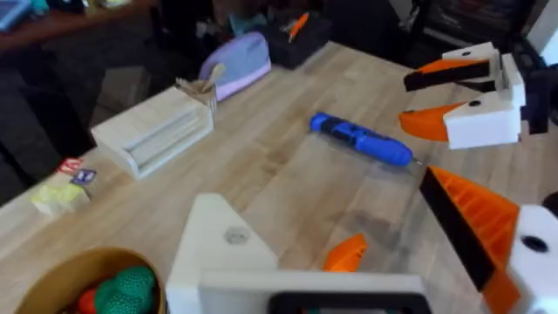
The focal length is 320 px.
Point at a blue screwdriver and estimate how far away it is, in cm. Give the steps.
Position in the image: (370, 143)
Opposite edges: (361, 152), (369, 130)
Span in pixels = √((369 - 361)² + (152 - 130)²) = 23 px
True span ≈ 4.5 cm
Depth = focal length × true span / span in pixels = 320 × 4.5 / 23 = 62.6 cm
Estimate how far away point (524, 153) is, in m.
0.66
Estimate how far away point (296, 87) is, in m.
0.79
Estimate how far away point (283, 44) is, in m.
0.80
